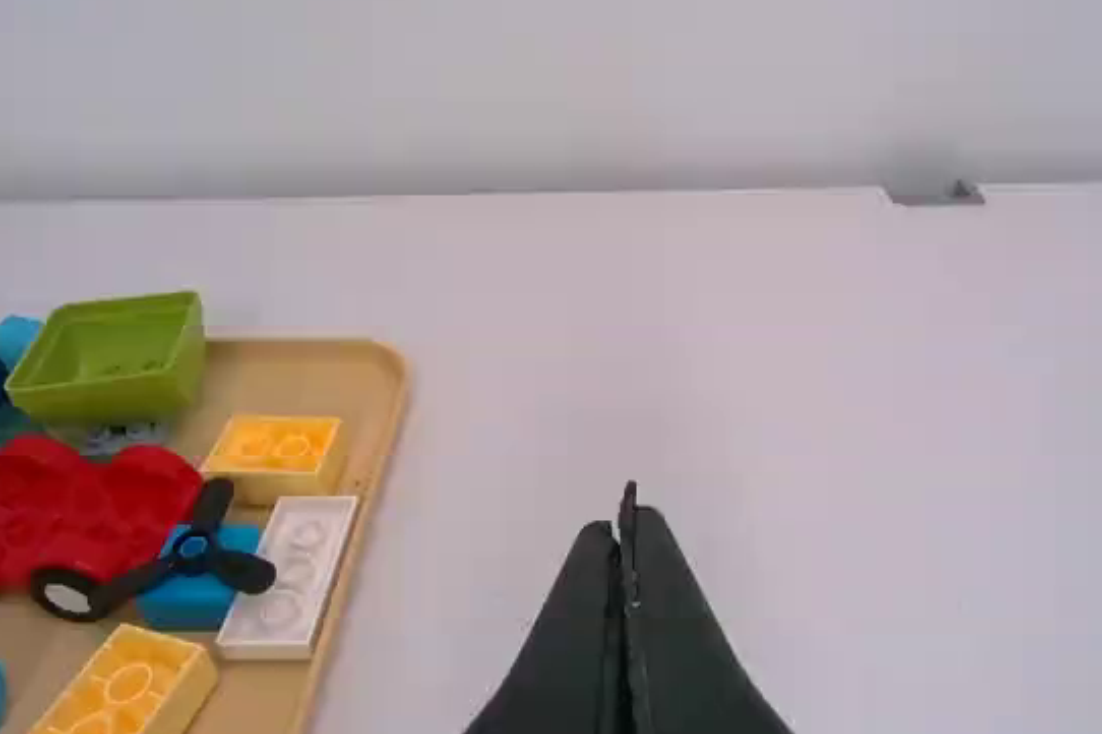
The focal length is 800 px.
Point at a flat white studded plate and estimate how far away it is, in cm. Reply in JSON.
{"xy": [291, 580], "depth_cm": 28.6}
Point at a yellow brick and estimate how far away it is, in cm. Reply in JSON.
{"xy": [275, 448], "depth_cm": 32.8}
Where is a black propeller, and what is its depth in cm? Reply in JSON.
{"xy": [198, 552], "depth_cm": 27.8}
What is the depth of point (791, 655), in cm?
28.0
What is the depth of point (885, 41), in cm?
54.6
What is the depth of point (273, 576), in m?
0.27
